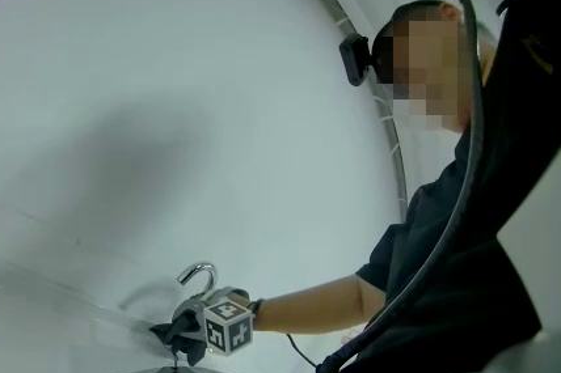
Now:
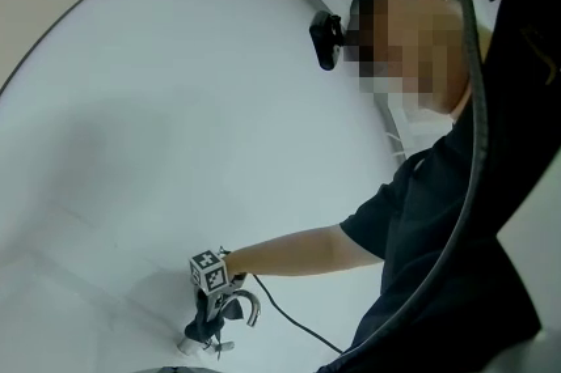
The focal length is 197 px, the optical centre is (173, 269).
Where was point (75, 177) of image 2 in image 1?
[20, 173]
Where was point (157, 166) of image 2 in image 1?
[114, 145]
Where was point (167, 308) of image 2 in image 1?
[146, 303]
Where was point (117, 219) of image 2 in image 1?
[74, 213]
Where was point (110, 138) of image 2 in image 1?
[55, 120]
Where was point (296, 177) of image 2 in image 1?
[280, 142]
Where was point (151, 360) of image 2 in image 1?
[135, 364]
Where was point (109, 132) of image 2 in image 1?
[52, 114]
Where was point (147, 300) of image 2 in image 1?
[123, 298]
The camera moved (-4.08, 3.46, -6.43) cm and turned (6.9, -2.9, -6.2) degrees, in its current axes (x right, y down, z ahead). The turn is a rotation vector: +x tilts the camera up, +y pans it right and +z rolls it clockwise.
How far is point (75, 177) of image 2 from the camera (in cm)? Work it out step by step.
Same point in image 1: (20, 173)
Lens distortion: too large to triangulate
Estimated depth ≈ 43.5 cm
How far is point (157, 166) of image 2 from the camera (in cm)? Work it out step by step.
Same point in image 1: (114, 145)
Lens distortion: too large to triangulate
Estimated depth ≈ 49.1 cm
